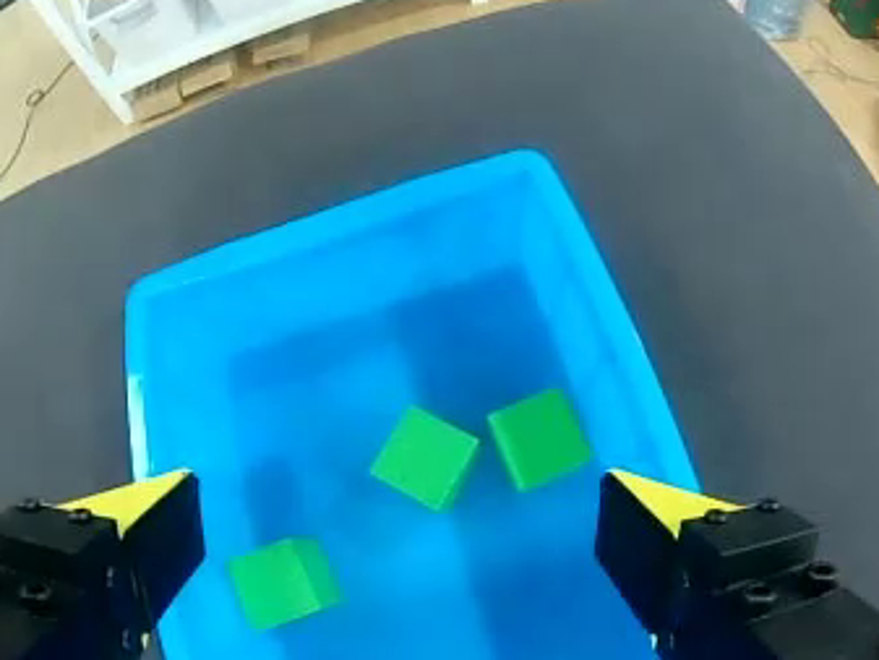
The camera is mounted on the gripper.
Query: Hey, how wide's the green cube seen at column 429, row 455, in millimeters? Roughly is fine.
Result: roughly 30 mm
Query: Let me know the depth of the green cube seen at column 429, row 455. (in millimeters) Roughly is fine.
Result: roughly 190 mm
